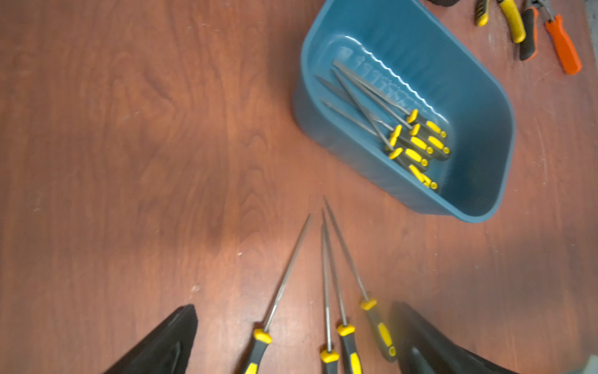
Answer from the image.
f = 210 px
true distance point column 477, row 341 to point column 109, row 65 (cm):
51
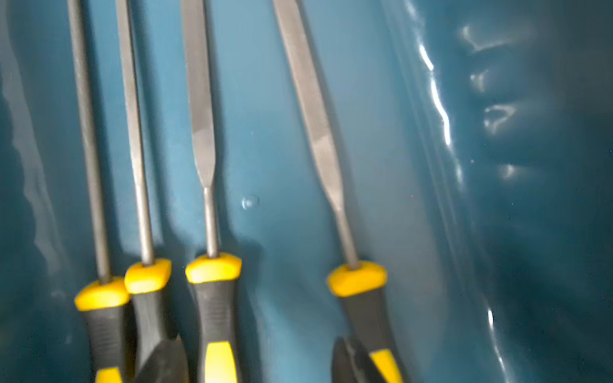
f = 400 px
true distance point column 290, row 285 to point column 10, row 249 (cm):
9
